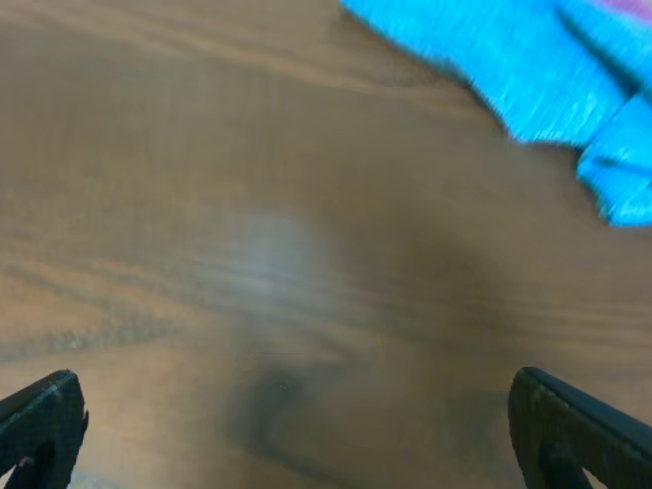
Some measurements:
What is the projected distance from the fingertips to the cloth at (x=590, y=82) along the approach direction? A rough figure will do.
Looks like 22 cm.
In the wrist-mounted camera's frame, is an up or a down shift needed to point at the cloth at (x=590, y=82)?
Needs to go up.
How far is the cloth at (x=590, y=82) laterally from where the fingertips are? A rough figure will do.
It comes to 19 cm to the right.
